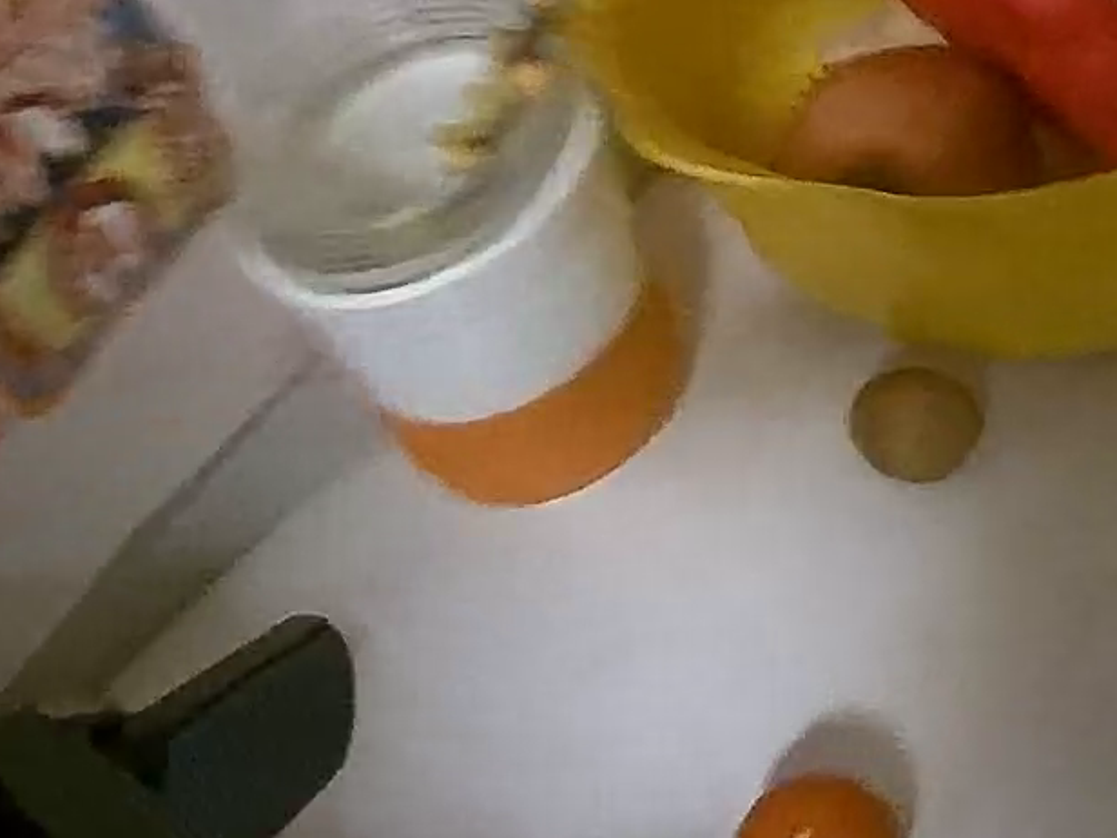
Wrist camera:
Where along the depth axis is the jar at x=515, y=329, counting from the camera?
Approx. 0.281 meters.
i wonder if the brown fruit at x=918, y=423 is wider than 0.01 meters
Yes.
How far from the camera would you say the bowl at x=1041, y=238 is?
Approx. 0.247 meters.
Measure the bowl at x=1041, y=238 to the brown fruit at x=918, y=423, straight line.
Approx. 0.069 meters.
